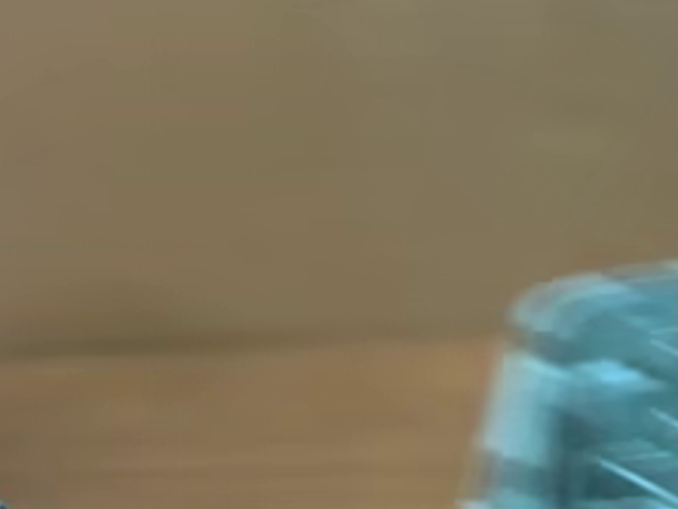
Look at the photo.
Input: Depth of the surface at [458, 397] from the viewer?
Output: 59.7 centimetres
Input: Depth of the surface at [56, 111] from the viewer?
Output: 76.3 centimetres
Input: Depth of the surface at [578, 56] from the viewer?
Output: 58.6 centimetres
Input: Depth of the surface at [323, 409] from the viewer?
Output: 63.1 centimetres
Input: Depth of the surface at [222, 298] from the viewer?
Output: 77.0 centimetres
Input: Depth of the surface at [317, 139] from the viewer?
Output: 68.2 centimetres
